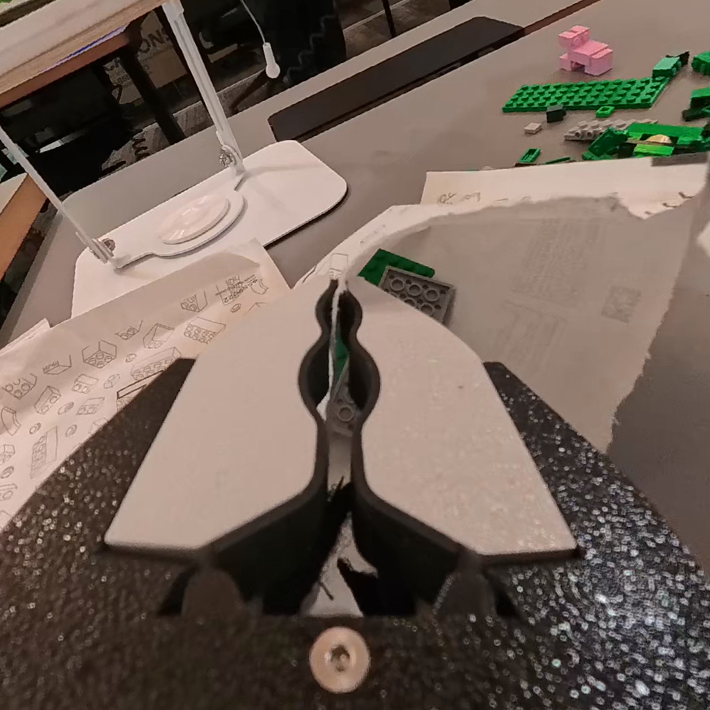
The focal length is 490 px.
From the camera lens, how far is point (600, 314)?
13.9 centimetres

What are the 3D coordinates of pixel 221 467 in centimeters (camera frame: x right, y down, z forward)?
(-2.0, 1.7, 7.5)

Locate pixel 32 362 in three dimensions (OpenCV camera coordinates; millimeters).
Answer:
(-194, 3, 289)

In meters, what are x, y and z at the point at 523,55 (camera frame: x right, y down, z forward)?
(0.143, -0.257, 0.408)

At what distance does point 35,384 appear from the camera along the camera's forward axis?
0.292 metres

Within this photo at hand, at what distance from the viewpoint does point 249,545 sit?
6.7 cm

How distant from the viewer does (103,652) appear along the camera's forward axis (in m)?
0.051

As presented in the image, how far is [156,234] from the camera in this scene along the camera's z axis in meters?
0.390

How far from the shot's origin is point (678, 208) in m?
0.127

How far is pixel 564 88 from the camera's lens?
1.100ft

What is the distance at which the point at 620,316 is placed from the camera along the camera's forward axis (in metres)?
0.140

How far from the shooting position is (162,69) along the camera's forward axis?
133.46 inches

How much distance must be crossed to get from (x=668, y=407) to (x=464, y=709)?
0.526 feet
